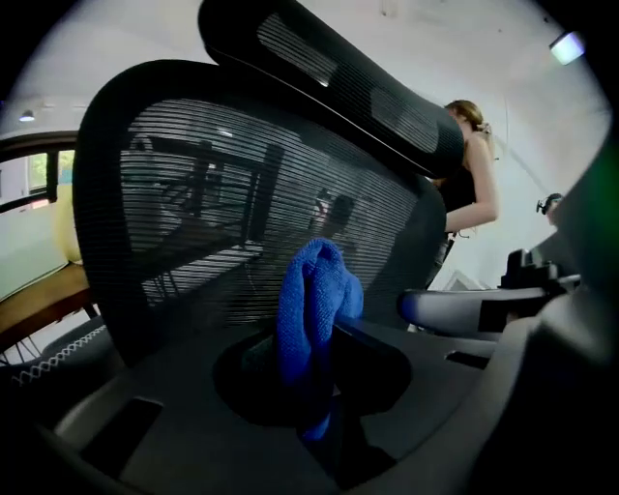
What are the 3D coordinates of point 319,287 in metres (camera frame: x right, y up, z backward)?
(0.007, -0.025, -0.082)

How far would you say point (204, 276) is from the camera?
11.8cm

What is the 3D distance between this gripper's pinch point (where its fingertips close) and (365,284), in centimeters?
12.6

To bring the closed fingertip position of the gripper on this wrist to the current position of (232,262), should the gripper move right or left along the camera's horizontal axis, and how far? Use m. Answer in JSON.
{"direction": "left", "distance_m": 0.077}

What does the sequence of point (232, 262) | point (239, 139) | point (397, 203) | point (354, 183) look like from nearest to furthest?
1. point (239, 139)
2. point (232, 262)
3. point (354, 183)
4. point (397, 203)

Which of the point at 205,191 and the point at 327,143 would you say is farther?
the point at 327,143

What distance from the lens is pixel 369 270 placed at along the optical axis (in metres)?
0.203

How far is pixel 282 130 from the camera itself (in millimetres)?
110

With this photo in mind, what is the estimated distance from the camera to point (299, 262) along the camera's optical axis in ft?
0.261

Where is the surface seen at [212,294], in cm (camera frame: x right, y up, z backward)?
(-9.4, -4.9, -12.6)

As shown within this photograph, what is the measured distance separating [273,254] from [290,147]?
0.103 meters

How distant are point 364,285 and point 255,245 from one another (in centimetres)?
16.5

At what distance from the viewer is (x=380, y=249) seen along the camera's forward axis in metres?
0.201

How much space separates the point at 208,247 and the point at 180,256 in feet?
0.091

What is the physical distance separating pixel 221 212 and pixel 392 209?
0.211 meters

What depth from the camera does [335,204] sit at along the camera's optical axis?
15.3 centimetres

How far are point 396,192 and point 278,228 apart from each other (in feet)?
0.568

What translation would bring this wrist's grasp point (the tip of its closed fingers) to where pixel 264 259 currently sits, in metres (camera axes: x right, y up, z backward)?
(-0.050, 0.039, -0.028)

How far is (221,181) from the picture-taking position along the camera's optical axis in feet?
0.341

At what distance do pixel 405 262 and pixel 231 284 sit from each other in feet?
0.899

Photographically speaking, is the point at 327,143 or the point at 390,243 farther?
the point at 390,243

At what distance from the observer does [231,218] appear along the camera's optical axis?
116mm

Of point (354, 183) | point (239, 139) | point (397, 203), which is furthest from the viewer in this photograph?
point (397, 203)

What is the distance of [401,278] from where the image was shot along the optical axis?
24.5cm

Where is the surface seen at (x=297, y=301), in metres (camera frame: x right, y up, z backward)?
(-0.005, -0.029, -0.073)

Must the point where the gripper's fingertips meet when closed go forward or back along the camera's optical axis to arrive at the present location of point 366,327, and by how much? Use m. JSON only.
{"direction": "back", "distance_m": 0.036}

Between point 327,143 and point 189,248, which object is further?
point 327,143
